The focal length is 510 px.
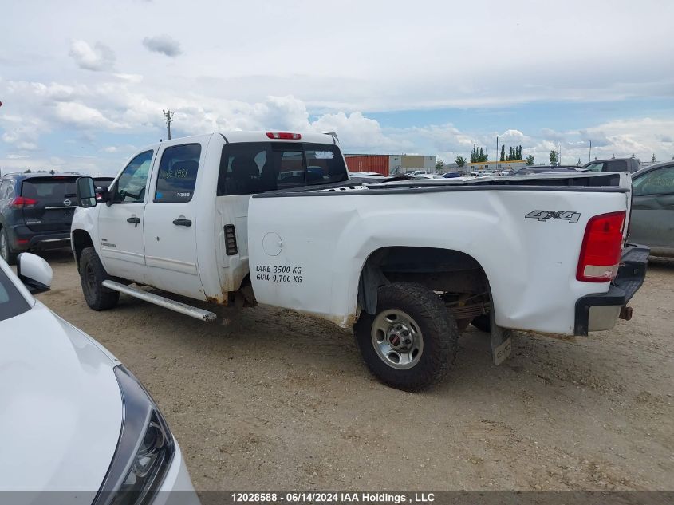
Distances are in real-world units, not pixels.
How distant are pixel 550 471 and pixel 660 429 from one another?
101 centimetres

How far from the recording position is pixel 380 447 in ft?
10.6

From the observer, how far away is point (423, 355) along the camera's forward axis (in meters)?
3.70

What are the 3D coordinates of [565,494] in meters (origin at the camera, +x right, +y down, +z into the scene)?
(1.23, 1.30, 2.75)

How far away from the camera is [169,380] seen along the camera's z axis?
4.32 m

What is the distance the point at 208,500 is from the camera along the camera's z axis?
277 centimetres

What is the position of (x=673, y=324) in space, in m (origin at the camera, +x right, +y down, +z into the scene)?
(3.62, 0.77, 5.52)

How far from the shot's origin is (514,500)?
107 inches

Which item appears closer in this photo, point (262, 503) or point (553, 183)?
point (262, 503)

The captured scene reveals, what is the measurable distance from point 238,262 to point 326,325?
4.71 feet

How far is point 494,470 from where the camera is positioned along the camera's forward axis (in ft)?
9.74

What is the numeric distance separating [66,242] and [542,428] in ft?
30.4

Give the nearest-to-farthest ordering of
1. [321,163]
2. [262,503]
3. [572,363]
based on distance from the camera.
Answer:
[262,503] < [572,363] < [321,163]

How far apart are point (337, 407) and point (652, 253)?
6624mm

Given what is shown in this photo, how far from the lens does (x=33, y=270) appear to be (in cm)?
303

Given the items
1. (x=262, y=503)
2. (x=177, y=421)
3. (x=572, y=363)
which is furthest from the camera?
(x=572, y=363)

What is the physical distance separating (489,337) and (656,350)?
1.49 meters

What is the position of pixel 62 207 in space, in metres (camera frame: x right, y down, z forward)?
(-5.29, -0.88, 9.90)

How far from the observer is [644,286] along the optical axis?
23.7 feet

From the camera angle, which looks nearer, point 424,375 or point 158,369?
point 424,375

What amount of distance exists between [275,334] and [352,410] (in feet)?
6.21

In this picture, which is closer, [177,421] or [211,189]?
[177,421]

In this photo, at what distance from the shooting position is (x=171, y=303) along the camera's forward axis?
500 cm
